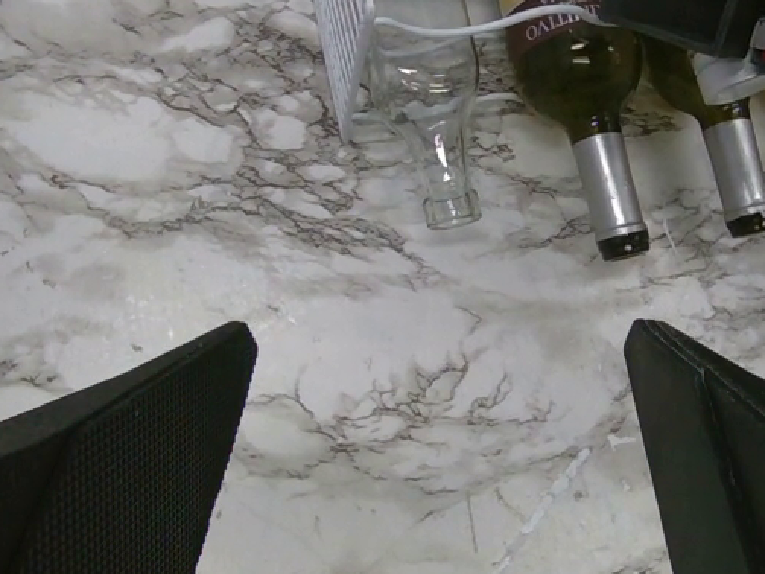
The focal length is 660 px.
<question>sideways move needed to align with the bottle at [575, 60]?
a: right by 7 cm
b: left by 7 cm</question>
<answer>a: right by 7 cm</answer>
<question>How far ahead of the fingertips, along the gripper's axis, is the bottle at [575, 60]?
a: 11 cm
b: 22 cm</question>
<answer>b: 22 cm</answer>
